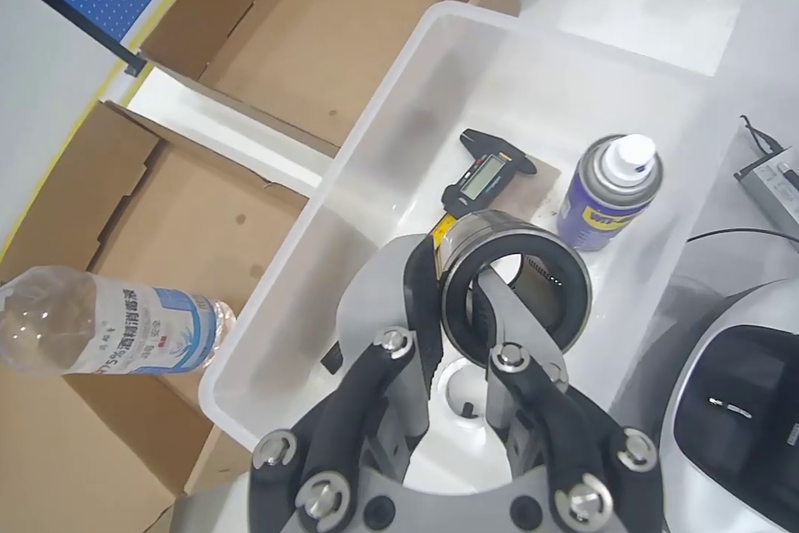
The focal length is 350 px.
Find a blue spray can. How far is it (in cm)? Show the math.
Location: (617, 178)
Edge pixels: (577, 164), (637, 215)
Span in the image = √((637 - 577)² + (215 - 164)²) = 79 px
Physical span ≈ 4.1 cm
Distance = focal length × physical span / span in the image = 350 × 4.1 / 79 = 18.2 cm
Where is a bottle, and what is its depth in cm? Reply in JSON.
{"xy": [152, 337], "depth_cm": 22.8}
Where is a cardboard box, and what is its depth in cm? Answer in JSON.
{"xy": [94, 460], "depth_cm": 24.2}
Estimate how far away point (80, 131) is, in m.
0.316
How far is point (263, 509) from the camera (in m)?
0.064
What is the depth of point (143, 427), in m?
0.252
